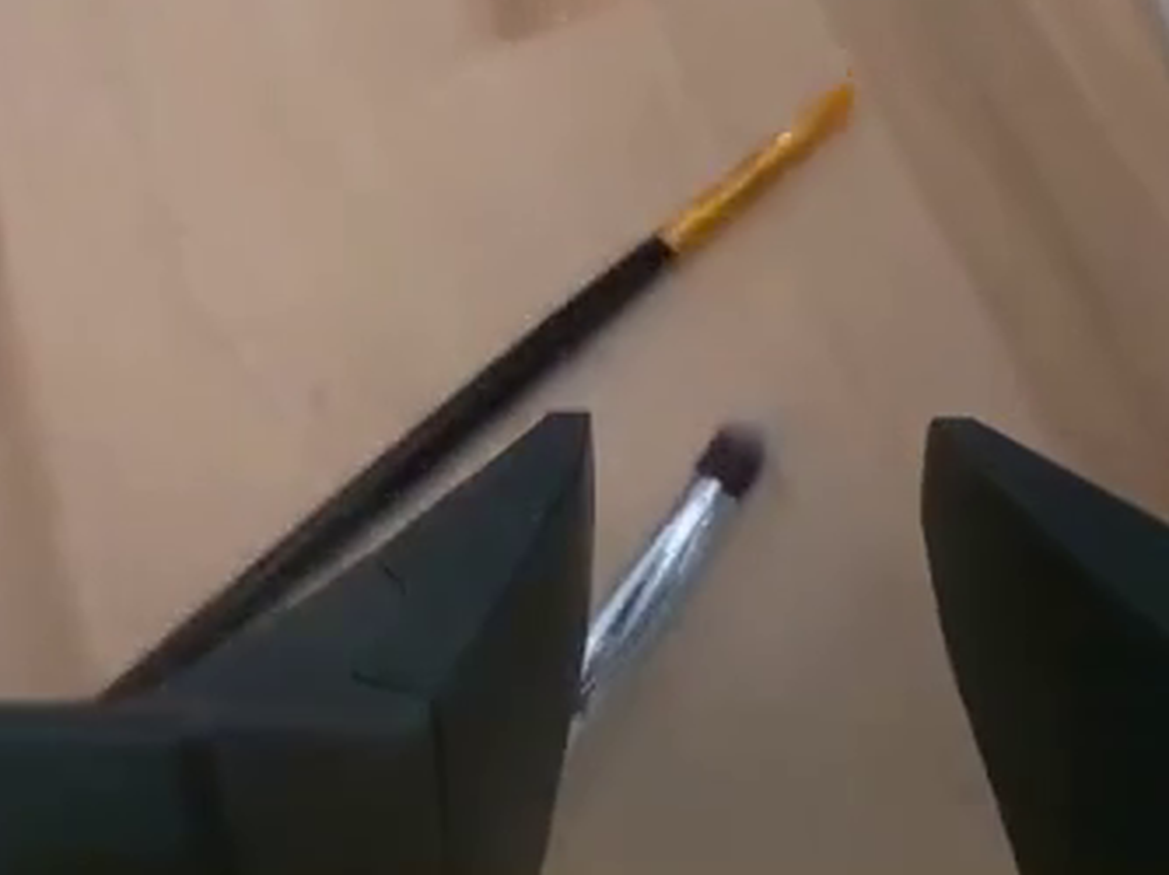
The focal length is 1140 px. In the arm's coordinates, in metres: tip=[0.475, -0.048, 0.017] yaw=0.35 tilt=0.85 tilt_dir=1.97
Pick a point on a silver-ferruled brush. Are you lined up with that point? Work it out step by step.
Silver-ferruled brush: pixel (652, 572)
Where the gripper would land, going straight down: (772, 574)
Error right in the picture: about -0.014 m
Error up in the picture: about 0.001 m
Picture right, in the arm's axes = (cos(yaw), sin(yaw)) = (cos(0.35), sin(0.35)) = (0.939, 0.343)
Picture up, in the arm's axes = (-sin(yaw), cos(yaw)) = (-0.343, 0.939)
Move = error right * picture right + error up * picture up = -0.014 * (0.939, 0.343) + 0.001 * (-0.343, 0.939) = (-0.013, -0.004) m
Goal = tip + move = (0.475, -0.048) + (-0.013, -0.004) = (0.462, -0.052) m
Length of the move = sqrt((-0.013)^2 + (-0.004)^2) = 0.014 m
Lined up (within 0.02 m)? 0.014 < 0.02, so yes
